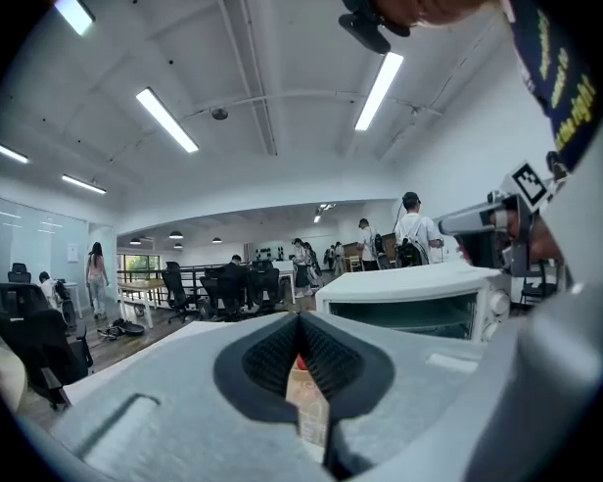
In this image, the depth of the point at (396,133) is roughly 2.2 m.
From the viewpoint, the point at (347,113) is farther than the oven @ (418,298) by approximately 1.8 m.
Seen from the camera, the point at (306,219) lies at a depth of 4.7 m.
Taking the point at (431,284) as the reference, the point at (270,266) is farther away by 2.0 m.
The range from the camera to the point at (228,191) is 2.9 m.
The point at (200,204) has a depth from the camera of 2.8 m.
